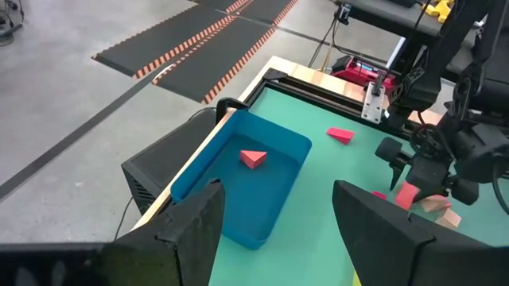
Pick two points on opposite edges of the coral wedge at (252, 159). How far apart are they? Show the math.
True size ≈ 5.5 cm
Opposite edges: (240, 159), (265, 160)
Size in pixels = √((265 - 240)² + (160 - 159)²) = 25 px
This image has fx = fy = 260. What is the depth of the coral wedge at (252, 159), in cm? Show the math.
Distance = focal length · true size / size in pixels = 260 · 5.5 / 25 = 57.2 cm
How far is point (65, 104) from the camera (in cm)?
170.3
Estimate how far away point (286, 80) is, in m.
0.768
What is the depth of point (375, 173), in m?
0.590
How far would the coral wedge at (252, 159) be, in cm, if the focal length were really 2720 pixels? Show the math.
Distance = focal length · true size / size in pixels = 2720 · 5.5 / 25 = 598.4 cm
